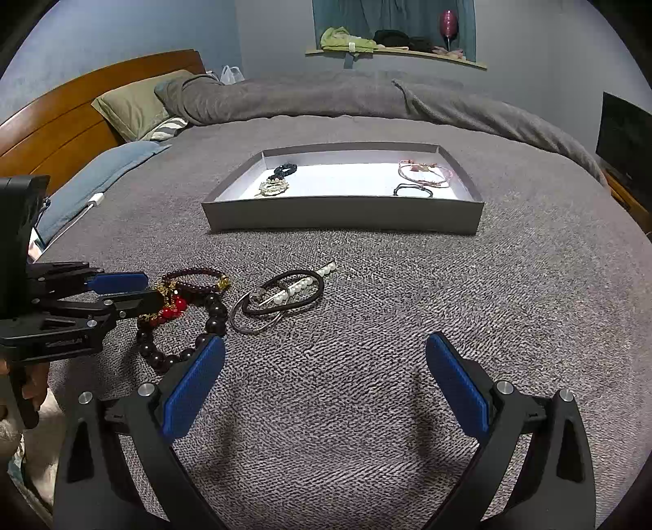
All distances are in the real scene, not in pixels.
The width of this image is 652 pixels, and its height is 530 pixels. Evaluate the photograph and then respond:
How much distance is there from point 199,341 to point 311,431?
0.091m

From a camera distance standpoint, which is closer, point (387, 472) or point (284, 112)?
point (387, 472)

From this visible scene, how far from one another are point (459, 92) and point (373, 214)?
747mm

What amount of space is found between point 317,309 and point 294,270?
0.039 metres

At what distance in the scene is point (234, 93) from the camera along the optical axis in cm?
87.5

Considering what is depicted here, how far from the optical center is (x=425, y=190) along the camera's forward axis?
28.4 centimetres

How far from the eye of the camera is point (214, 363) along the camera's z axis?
9.8cm

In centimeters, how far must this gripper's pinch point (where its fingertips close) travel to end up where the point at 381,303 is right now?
5.6

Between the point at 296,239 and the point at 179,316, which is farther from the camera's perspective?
the point at 296,239

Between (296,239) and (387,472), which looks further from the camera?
(296,239)

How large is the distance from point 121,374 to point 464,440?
0.239 meters

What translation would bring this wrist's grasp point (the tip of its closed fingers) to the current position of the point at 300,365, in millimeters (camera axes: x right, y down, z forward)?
(-14, 21, 9)

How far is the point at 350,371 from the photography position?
0.133 metres

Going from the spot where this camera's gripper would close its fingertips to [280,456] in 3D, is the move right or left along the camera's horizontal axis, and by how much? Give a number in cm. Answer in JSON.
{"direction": "left", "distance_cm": 2.4}

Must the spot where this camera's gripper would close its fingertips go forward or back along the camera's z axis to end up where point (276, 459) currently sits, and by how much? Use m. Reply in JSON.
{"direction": "back", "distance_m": 0.026}

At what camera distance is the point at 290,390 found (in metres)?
0.129

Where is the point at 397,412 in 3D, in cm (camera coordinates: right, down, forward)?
(4.0, 7.9, 11.5)

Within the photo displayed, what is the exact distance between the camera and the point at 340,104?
0.674 meters

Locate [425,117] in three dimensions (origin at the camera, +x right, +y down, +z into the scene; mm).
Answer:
(306, -446, 603)

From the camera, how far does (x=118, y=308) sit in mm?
127

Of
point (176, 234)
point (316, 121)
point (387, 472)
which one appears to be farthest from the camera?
point (316, 121)

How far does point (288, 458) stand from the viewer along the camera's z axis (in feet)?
0.341

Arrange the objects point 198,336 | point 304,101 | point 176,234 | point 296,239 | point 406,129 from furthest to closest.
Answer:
point 304,101
point 406,129
point 176,234
point 296,239
point 198,336

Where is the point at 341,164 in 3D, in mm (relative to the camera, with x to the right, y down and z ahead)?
(29, -164, 374)

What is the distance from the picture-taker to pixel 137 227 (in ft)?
1.009

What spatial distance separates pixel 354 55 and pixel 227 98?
59.35 inches
